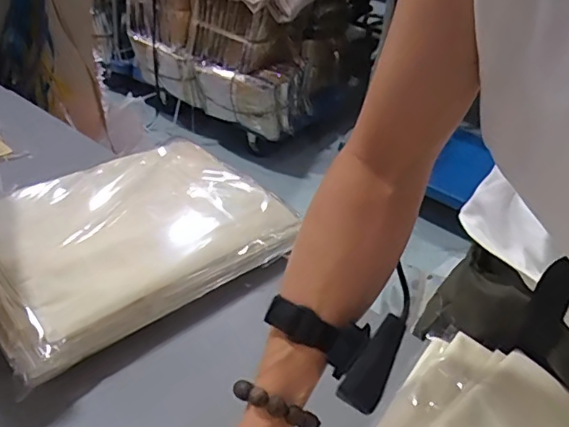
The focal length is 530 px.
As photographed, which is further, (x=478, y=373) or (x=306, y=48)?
(x=306, y=48)

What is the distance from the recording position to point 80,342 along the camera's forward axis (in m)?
0.504

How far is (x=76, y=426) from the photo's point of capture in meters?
0.491

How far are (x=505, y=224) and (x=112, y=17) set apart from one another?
2.291 meters

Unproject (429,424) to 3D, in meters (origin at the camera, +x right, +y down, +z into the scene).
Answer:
(0.127, 0.186, 0.476)

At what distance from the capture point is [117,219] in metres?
0.638

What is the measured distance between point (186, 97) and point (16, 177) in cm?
140.4

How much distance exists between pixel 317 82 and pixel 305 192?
565mm

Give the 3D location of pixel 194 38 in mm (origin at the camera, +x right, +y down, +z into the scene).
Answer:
(-344, -663, 1985)

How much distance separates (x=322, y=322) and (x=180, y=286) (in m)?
0.244

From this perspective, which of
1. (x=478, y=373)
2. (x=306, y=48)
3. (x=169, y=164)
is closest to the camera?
(x=478, y=373)

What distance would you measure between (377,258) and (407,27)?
6.65 inches

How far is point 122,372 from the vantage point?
20.99 inches

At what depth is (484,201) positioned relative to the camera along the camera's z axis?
567 millimetres

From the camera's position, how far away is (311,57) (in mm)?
2140

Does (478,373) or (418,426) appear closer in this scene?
(418,426)

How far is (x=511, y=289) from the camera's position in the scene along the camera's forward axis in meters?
0.513

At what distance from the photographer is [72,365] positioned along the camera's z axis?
50.1cm

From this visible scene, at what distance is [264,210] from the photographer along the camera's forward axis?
71.5cm

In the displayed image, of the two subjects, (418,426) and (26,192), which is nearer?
(418,426)

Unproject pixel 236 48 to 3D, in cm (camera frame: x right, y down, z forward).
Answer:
(-17.7, -60.0, 190.8)

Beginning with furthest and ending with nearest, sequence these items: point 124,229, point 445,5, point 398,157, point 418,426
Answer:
1. point 124,229
2. point 418,426
3. point 398,157
4. point 445,5

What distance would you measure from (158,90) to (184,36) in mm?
348
